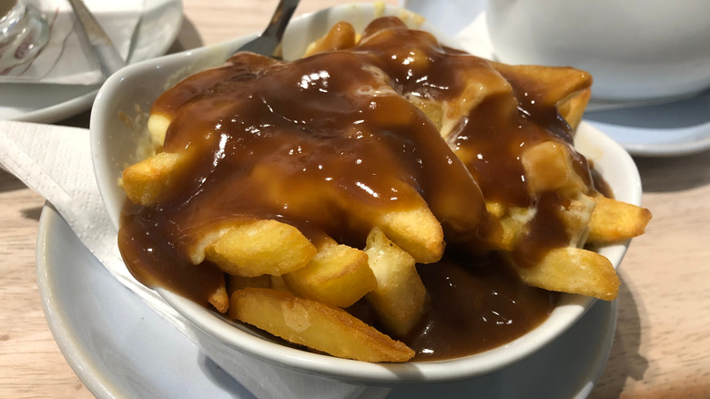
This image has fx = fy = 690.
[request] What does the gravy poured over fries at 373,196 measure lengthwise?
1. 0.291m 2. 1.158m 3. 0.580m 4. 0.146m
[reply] 4
